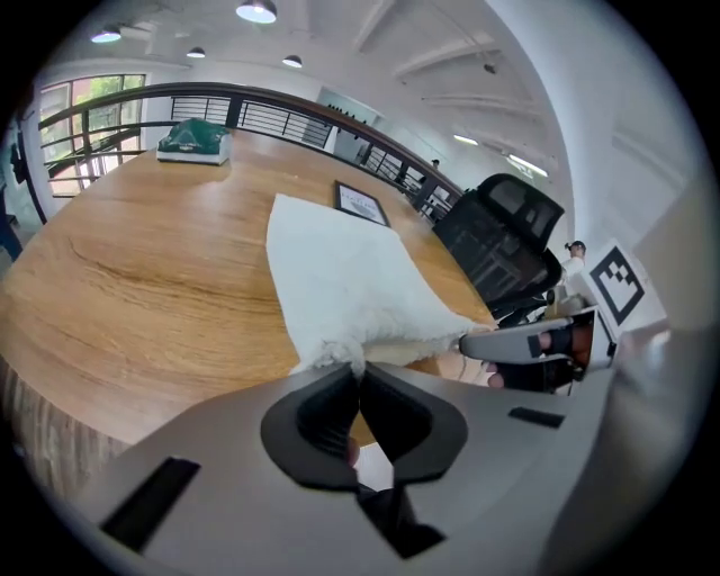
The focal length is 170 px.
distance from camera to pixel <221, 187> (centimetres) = 23.2
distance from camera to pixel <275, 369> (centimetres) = 12.5
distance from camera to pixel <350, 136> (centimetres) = 515.4
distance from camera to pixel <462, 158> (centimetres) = 408.7
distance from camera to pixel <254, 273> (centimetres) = 17.2
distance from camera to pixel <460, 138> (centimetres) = 390.4
